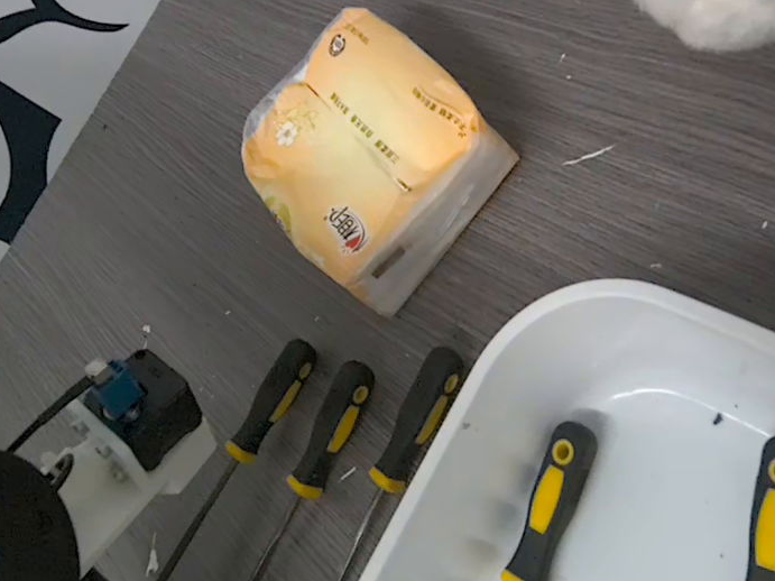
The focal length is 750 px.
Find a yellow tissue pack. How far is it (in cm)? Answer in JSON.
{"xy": [372, 154], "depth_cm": 35.2}
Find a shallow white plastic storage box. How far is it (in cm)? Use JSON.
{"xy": [686, 383], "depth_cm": 26.8}
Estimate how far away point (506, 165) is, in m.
0.348
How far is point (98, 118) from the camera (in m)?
0.614
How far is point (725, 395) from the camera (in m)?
0.259
